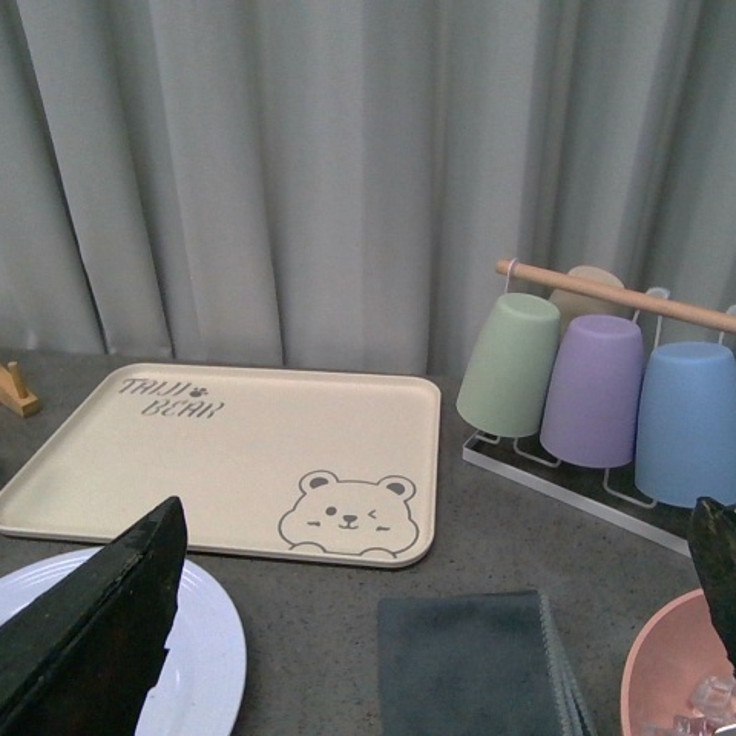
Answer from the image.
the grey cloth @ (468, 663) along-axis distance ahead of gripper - 16.6 centimetres
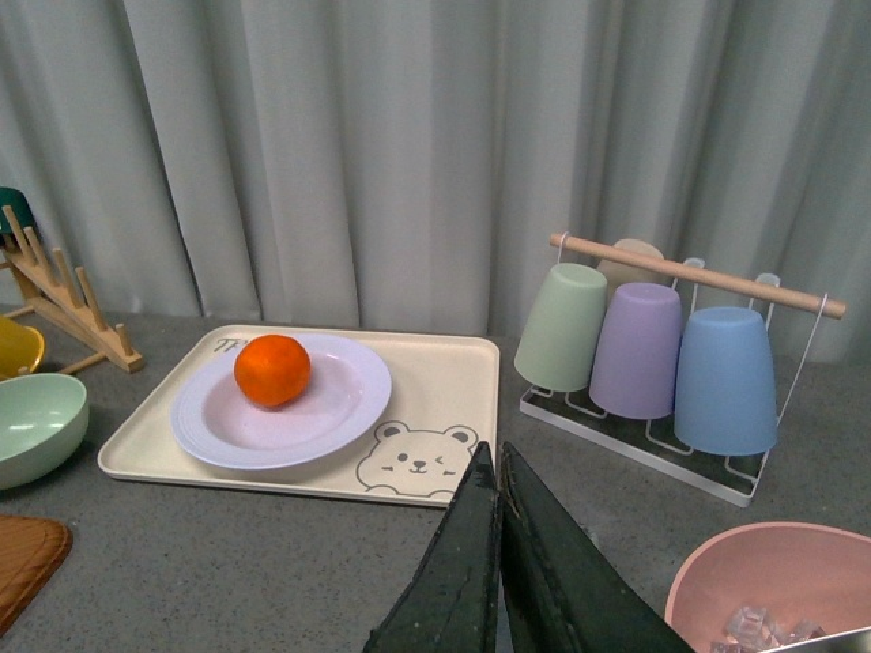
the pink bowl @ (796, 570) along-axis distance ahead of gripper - 13.8 centimetres
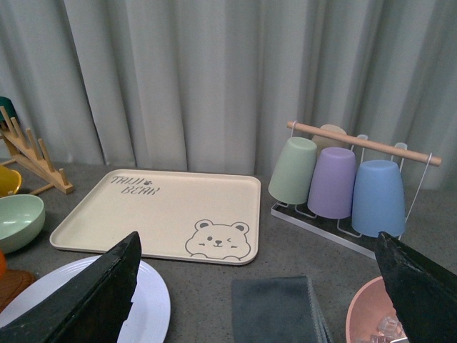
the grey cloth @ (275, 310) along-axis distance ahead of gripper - 16.3 centimetres
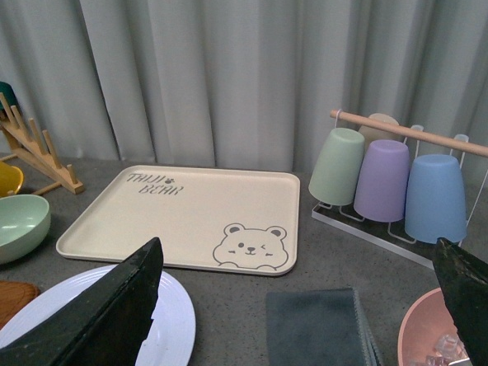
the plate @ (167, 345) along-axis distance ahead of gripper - 13.8 centimetres
